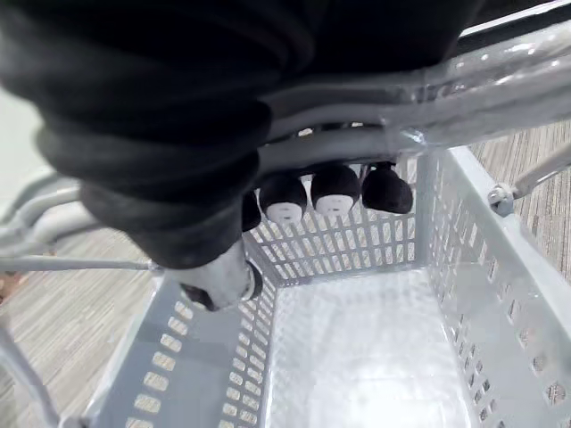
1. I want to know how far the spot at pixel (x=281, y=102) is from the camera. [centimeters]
6.3 cm.
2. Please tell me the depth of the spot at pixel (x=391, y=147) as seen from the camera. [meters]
0.067 m.
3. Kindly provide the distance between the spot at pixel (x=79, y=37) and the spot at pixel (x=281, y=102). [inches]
1.5 in.
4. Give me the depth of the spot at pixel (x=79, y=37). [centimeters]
3.5 cm.
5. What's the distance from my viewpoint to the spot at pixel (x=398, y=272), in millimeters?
336 mm.
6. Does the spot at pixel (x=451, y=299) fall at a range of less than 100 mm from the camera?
No.
